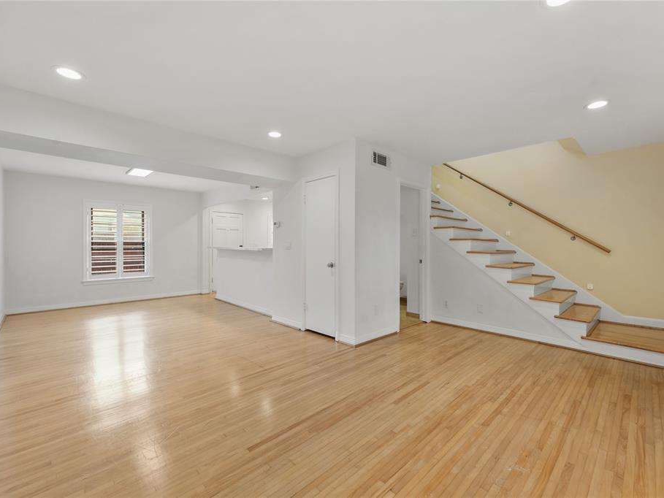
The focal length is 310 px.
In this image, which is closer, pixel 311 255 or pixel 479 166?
pixel 311 255

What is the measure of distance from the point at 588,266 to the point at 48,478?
6165 mm

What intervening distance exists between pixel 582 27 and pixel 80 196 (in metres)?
8.30

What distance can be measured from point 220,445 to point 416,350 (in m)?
2.42

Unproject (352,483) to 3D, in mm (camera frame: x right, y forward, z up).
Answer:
(117, 1682, -1267)

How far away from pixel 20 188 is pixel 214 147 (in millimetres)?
4844

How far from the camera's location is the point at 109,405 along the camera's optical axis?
261 centimetres

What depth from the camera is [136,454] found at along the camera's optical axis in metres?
1.99

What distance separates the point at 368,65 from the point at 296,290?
3.28 m

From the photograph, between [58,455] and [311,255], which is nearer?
[58,455]

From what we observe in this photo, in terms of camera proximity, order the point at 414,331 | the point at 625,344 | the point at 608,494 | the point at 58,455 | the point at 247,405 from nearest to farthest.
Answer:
the point at 608,494 < the point at 58,455 < the point at 247,405 < the point at 625,344 < the point at 414,331

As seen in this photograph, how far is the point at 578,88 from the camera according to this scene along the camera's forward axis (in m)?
2.52

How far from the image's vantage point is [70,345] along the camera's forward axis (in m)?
4.16

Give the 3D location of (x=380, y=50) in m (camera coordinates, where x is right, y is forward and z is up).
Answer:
(0.34, 2.12, 1.36)

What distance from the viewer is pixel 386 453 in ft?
6.24

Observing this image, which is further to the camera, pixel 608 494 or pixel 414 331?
pixel 414 331

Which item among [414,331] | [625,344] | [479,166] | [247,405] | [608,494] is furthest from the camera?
[479,166]

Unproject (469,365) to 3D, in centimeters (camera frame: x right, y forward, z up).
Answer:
(148, 326, -125)

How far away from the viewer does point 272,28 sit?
1.94m

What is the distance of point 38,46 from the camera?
7.20ft

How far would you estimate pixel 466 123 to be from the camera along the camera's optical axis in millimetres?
3321

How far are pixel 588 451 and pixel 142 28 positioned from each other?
381 centimetres

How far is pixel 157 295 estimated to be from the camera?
774cm
